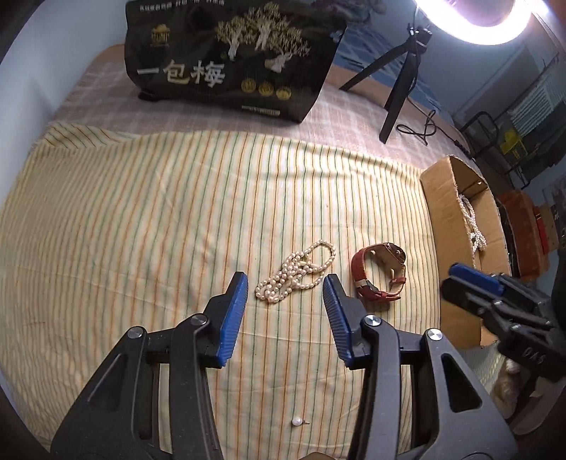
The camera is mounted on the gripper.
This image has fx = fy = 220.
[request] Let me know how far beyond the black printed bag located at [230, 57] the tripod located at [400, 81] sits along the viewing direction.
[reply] 2.6 in
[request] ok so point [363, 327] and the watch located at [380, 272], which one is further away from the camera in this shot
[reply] The watch located at [380, 272]
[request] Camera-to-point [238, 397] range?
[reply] 5.1 in
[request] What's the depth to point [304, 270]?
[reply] 7.1 in
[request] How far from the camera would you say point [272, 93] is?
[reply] 8.3 in
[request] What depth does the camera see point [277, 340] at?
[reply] 6.2 in
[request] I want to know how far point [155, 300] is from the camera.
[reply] 5.5 in
